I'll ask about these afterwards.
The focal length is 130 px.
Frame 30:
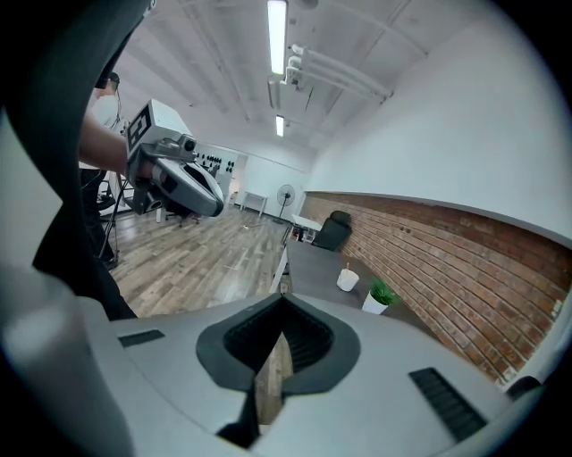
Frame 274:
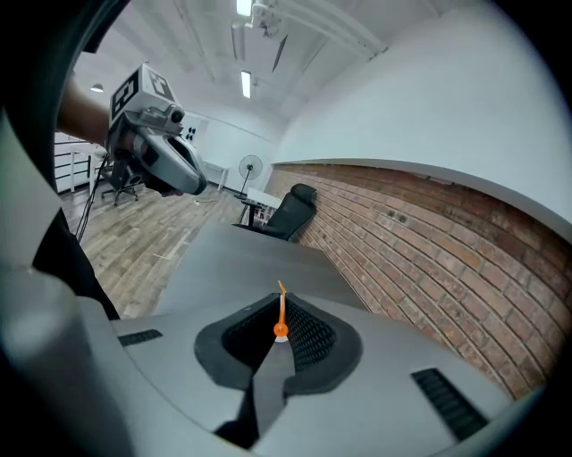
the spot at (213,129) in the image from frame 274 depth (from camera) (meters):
3.34
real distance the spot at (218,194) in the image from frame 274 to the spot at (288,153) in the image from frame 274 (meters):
2.35
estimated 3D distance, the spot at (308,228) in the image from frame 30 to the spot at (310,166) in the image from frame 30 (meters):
3.40
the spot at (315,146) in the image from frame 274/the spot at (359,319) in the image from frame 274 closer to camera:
spot at (359,319) in the image from frame 274
